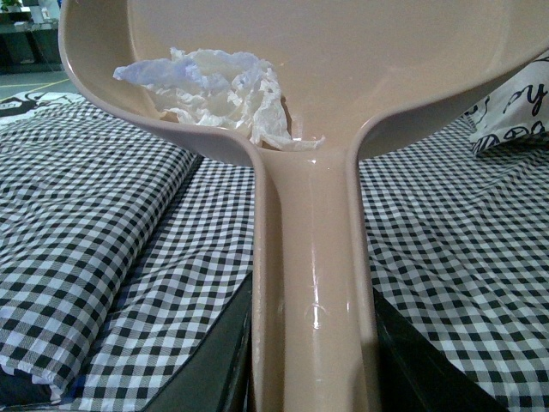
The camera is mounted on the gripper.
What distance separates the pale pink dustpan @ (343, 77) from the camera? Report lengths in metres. 0.168 m.
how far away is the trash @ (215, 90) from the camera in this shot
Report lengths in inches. 6.1 in.
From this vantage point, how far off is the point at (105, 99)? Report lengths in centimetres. 13.8 cm.
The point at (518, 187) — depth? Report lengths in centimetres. 64.6 cm.
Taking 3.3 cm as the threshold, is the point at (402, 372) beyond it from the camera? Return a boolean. True
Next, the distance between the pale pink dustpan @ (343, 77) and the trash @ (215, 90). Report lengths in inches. 2.5 in.
